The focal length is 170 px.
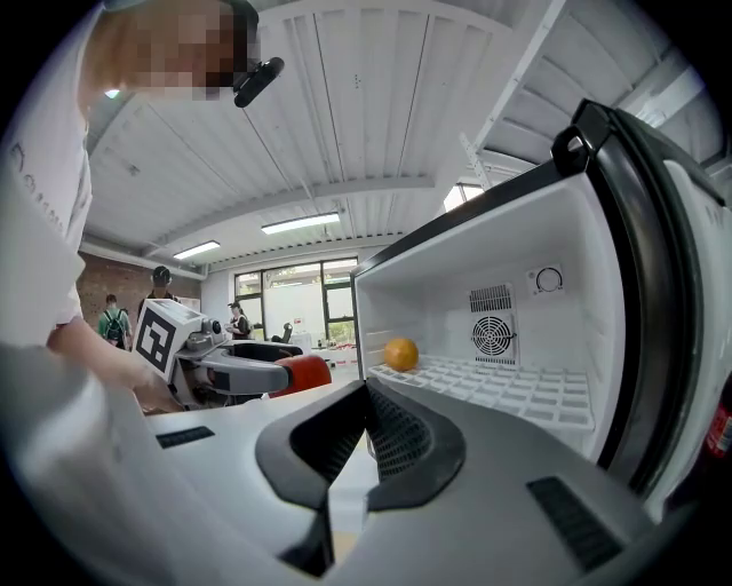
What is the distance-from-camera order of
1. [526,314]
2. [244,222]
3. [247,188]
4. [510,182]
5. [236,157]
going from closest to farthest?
1. [510,182]
2. [526,314]
3. [236,157]
4. [247,188]
5. [244,222]

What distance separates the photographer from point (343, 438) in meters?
0.08

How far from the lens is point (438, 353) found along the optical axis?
417 millimetres

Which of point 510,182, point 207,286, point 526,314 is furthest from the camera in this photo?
point 207,286

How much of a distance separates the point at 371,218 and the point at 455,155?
1801mm

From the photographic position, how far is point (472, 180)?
379.2 centimetres

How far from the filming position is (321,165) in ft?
5.71

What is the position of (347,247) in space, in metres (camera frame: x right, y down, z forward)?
(-0.430, -0.987, 3.687)

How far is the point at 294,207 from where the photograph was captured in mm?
2416

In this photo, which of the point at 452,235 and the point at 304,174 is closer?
the point at 452,235

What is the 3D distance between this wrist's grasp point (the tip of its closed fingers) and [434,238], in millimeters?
169

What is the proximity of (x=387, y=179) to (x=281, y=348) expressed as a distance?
2484mm

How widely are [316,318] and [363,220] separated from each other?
2.21m

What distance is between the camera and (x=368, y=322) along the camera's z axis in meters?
0.37

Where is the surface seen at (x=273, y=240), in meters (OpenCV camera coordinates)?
(-1.973, -1.106, 3.332)

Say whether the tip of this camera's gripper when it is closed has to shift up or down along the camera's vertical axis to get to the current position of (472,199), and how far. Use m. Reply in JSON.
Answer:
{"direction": "up", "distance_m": 0.146}

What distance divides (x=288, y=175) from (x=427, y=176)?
184.2cm

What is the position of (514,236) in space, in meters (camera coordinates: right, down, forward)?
(0.168, -0.065, 0.157)

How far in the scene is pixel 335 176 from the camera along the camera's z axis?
1.96 m

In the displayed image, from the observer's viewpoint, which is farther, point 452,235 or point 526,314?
point 526,314

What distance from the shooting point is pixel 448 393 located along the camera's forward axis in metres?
0.20

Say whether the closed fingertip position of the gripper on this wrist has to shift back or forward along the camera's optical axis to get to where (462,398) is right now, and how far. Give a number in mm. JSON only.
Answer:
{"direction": "forward", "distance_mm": 67}

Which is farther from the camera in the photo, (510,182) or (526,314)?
(526,314)

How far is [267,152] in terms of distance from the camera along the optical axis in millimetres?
1386

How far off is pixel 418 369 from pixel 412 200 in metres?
2.91

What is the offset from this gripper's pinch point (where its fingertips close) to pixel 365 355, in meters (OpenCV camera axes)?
(0.004, 0.080, 0.248)

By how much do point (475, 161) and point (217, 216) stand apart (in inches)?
125.32
